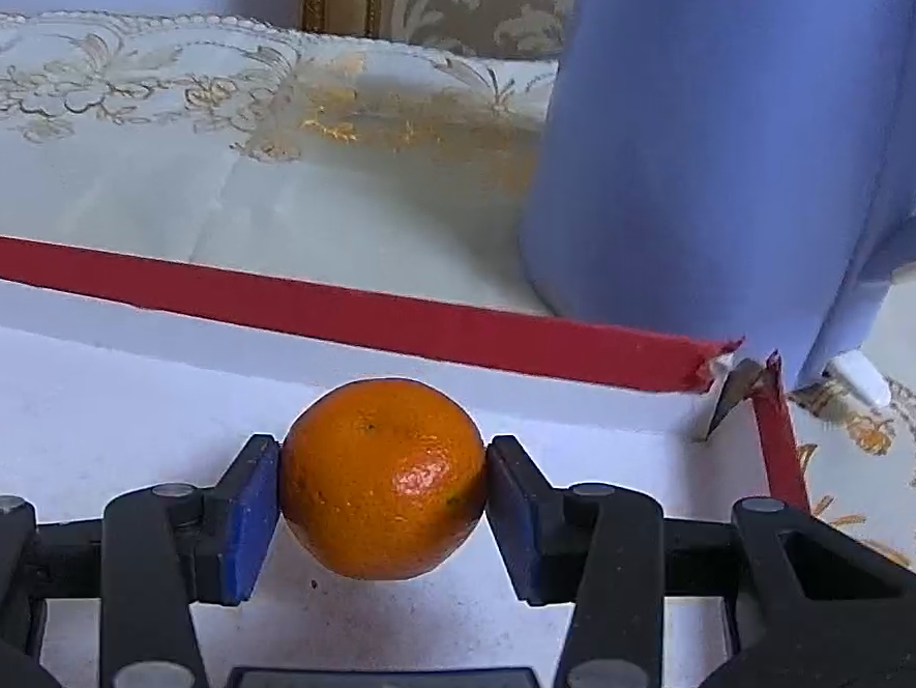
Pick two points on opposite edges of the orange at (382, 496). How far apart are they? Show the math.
Physical size ≈ 3.7 cm
Edges: (382, 378), (382, 578)
Size in the image = 578 − 378 = 200 px
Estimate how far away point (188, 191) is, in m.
0.333
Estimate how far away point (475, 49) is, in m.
0.778
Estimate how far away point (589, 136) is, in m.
0.256
